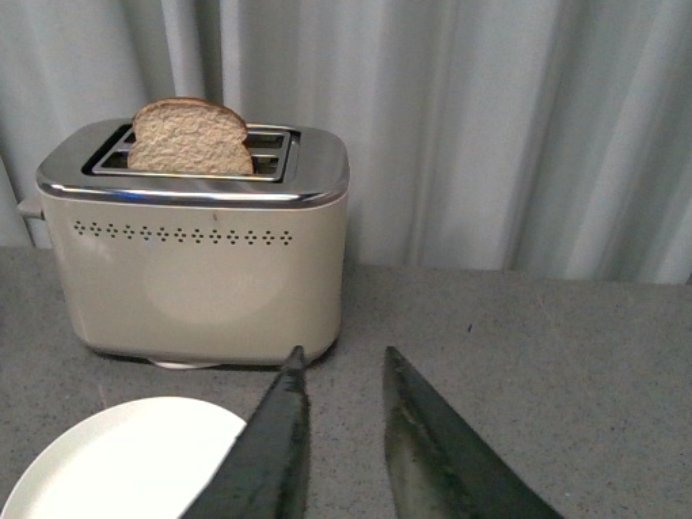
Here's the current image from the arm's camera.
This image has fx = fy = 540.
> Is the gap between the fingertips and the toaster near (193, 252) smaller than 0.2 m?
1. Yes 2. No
2. No
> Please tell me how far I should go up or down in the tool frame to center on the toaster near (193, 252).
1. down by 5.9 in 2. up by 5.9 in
1. down by 5.9 in
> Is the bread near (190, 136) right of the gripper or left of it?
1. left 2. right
1. left
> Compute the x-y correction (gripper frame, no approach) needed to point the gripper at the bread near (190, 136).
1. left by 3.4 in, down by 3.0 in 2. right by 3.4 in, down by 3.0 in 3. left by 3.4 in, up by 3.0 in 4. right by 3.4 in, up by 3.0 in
1. left by 3.4 in, down by 3.0 in
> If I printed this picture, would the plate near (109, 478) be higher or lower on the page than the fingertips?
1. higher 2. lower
2. lower
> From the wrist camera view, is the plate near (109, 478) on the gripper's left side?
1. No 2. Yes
2. Yes
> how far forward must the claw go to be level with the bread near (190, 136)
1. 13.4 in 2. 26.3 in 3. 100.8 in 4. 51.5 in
1. 13.4 in
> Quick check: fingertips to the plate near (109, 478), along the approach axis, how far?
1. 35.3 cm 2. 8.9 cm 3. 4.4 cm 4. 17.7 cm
4. 17.7 cm
